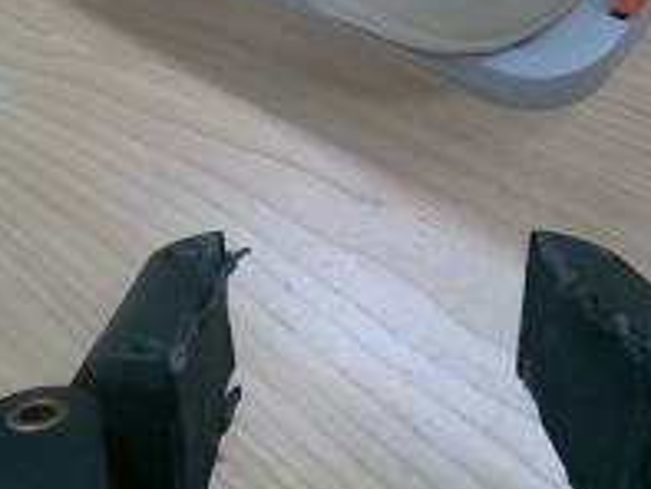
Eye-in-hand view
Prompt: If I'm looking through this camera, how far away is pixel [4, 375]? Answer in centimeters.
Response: 20

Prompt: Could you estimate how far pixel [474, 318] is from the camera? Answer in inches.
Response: 7

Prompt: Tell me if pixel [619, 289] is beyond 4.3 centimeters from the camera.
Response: Yes.

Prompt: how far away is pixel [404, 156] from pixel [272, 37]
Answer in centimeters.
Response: 7

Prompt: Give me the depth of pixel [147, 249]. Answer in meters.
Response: 0.21

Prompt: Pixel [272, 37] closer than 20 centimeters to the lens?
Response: No.

